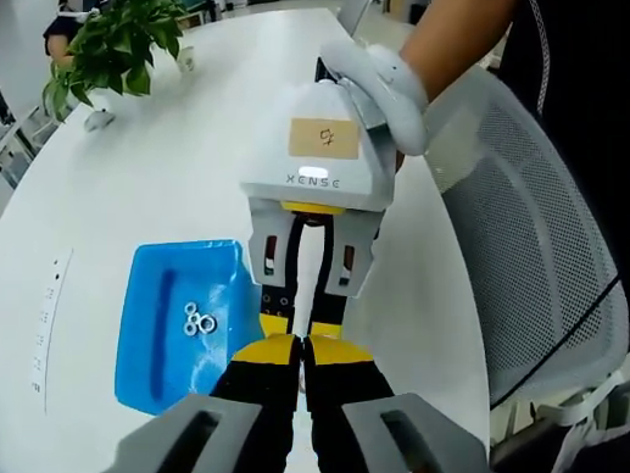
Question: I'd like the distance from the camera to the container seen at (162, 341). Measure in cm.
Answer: 22.3

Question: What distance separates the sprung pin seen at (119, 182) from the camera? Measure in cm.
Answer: can't see any sprung pin

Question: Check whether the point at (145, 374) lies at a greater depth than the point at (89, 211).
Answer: no

